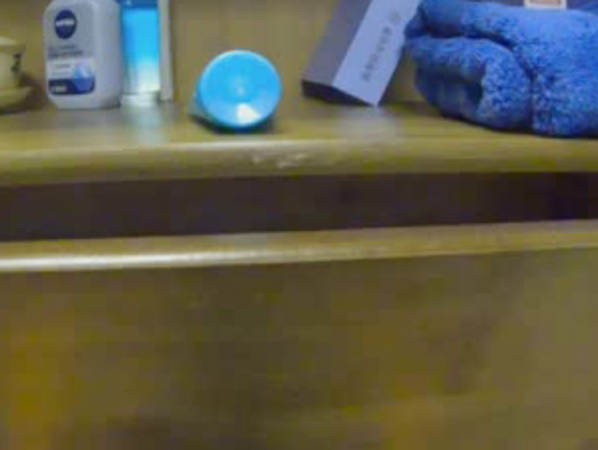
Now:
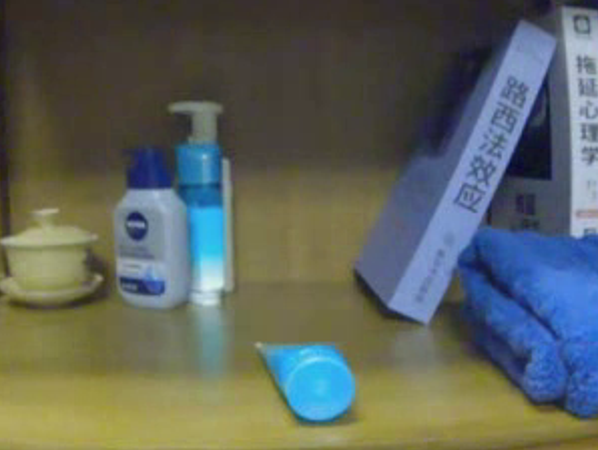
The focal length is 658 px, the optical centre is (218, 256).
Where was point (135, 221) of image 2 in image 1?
[64, 20]
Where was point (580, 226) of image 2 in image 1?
[535, 6]
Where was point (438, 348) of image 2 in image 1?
[387, 115]
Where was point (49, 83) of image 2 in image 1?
out of view
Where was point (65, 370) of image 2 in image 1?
out of view
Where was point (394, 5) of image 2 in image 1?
out of view
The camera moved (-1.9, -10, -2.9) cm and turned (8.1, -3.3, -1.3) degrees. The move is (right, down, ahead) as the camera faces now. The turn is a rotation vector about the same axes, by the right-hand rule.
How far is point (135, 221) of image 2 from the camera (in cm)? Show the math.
Same point in image 1: (64, 20)
Lens distortion: too large to triangulate
Depth: about 50.2 cm
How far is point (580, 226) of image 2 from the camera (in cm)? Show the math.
Same point in image 1: (535, 6)
Lens distortion: too large to triangulate
Depth: about 41.0 cm
